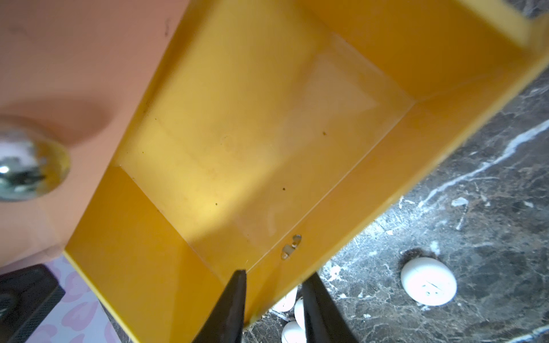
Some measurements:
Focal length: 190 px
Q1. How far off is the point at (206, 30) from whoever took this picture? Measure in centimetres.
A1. 14.5 centimetres

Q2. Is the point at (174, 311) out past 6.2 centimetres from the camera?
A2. yep

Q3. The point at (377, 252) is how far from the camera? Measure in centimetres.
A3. 23.7 centimetres

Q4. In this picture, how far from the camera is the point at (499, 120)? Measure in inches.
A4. 7.1 inches

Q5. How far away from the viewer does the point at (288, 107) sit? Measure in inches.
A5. 5.7 inches

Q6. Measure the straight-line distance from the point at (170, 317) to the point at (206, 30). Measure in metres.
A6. 0.199 metres

